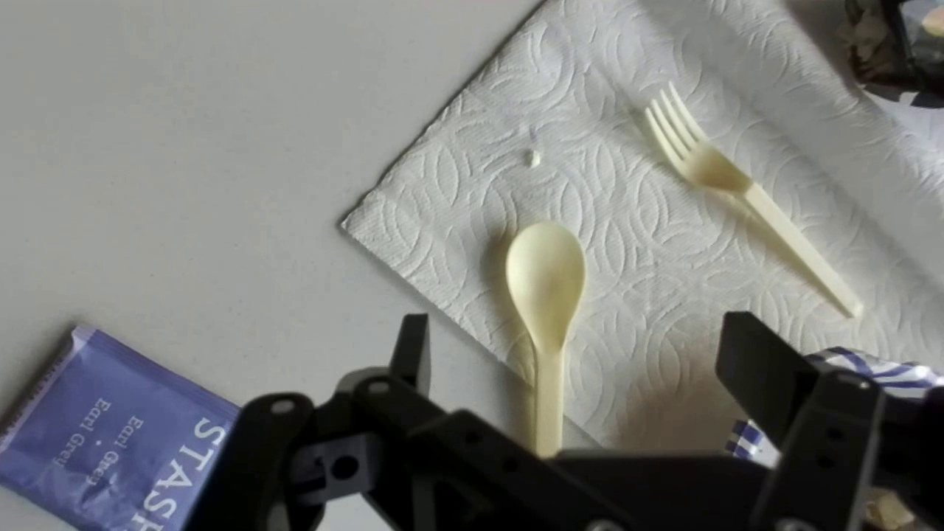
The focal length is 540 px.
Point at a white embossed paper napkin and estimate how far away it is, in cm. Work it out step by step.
Position in the image: (627, 296)
Edges: (565, 380), (847, 72)
Size in pixels = sqrt((847 - 565)^2 + (380 - 72)^2) = 418 px
True size ≈ 20.3 cm
Distance from the camera = focal length * true size / size in pixels = 540 * 20.3 / 418 = 26.2 cm
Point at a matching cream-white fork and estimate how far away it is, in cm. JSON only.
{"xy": [767, 211], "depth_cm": 25.6}
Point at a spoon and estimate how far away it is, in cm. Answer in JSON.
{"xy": [548, 332], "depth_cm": 23.1}
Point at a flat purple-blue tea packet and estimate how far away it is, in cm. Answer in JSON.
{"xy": [110, 443], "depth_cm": 19.5}
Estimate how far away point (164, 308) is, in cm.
20.8
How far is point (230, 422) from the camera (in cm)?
20.6
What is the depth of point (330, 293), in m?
0.221
